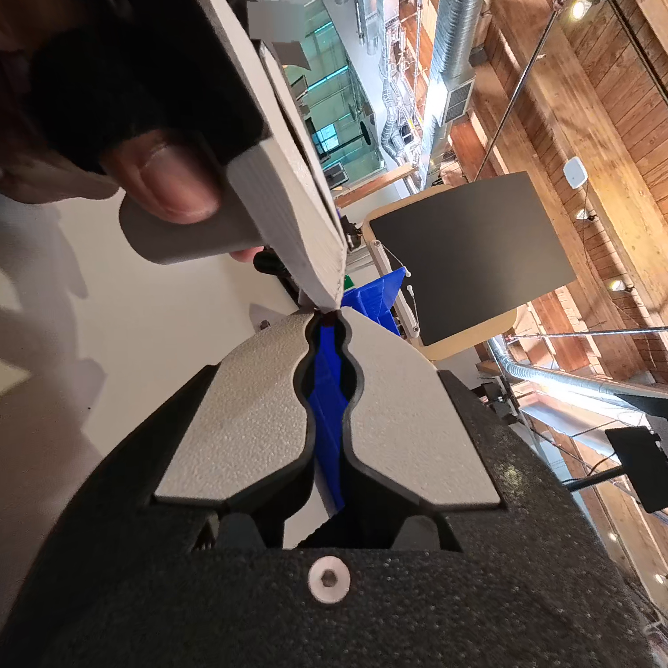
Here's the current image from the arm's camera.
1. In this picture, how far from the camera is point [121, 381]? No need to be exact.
The camera is 16 centimetres from point [121, 381].
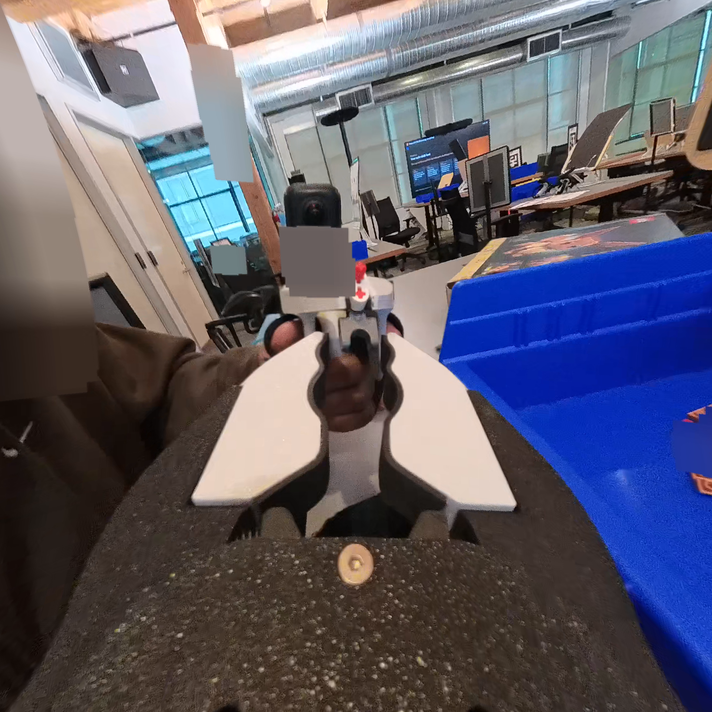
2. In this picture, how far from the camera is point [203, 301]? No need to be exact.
The camera is 421 centimetres from point [203, 301].
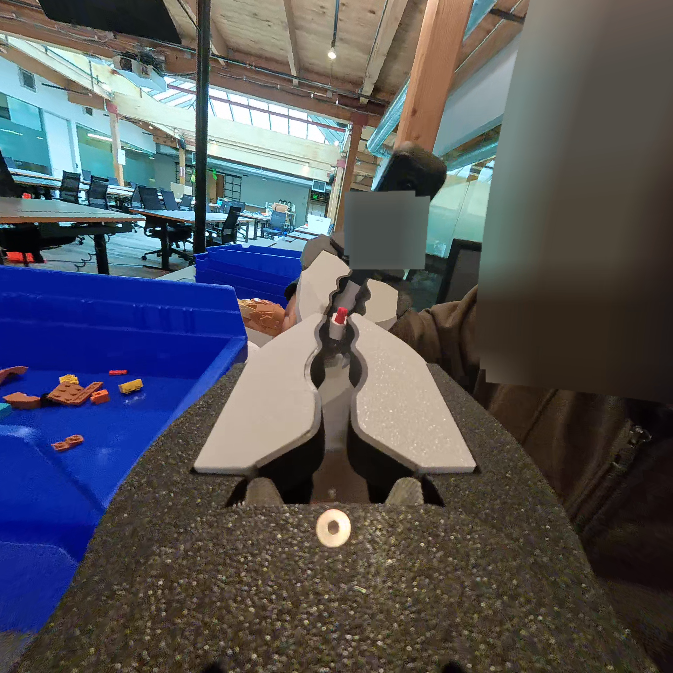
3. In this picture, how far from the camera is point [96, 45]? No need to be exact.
The camera is 448 centimetres from point [96, 45].
